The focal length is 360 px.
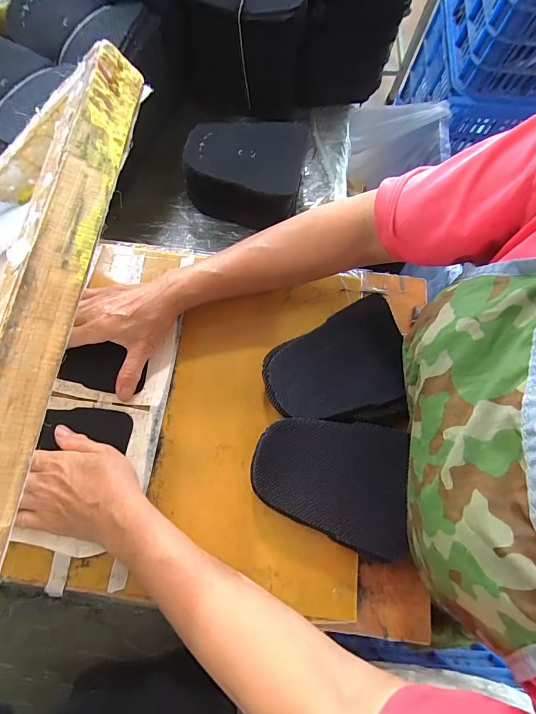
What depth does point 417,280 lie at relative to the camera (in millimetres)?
434

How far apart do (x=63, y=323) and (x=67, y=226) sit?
5.2cm

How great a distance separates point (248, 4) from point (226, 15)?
0.098ft

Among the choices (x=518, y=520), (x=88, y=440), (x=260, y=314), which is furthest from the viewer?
(x=260, y=314)

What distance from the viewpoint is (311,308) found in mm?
416

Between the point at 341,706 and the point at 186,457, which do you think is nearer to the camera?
the point at 341,706

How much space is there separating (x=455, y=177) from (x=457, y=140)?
2.579 feet

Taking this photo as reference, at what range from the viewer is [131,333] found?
1.159 feet

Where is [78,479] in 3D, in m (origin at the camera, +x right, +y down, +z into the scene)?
(-0.169, 0.109, 0.314)

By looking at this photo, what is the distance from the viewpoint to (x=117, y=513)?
29.8 cm

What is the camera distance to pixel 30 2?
1.198ft

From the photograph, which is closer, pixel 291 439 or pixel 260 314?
pixel 291 439

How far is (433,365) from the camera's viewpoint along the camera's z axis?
0.262m

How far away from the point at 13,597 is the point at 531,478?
462mm

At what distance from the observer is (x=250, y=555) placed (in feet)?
1.124

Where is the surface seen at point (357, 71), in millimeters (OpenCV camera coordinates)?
(120, -390, 491)

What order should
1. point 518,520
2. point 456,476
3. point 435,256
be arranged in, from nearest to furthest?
1. point 518,520
2. point 456,476
3. point 435,256

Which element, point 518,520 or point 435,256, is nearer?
point 518,520

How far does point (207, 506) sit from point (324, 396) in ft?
0.515

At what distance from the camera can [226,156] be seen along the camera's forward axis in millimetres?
426

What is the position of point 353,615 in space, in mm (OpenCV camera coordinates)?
(75, 231, 335)

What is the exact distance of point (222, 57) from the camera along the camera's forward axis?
17.69 inches

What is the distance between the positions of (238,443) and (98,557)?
16.5 centimetres
